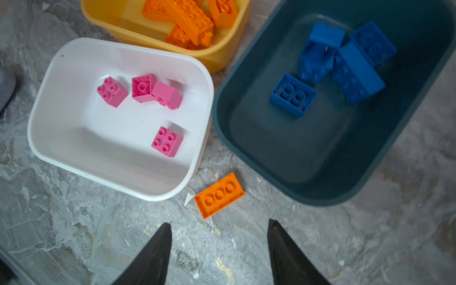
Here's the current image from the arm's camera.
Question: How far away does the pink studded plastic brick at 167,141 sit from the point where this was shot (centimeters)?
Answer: The pink studded plastic brick at 167,141 sits about 22.7 cm away.

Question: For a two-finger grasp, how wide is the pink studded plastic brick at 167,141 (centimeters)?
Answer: That'd be about 3.6 cm.

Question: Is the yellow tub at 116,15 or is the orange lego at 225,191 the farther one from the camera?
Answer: That's the yellow tub.

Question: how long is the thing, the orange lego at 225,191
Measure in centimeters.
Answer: I'd guess 6.3 cm.

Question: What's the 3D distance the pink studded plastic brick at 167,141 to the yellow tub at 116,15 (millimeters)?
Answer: roughly 243 mm

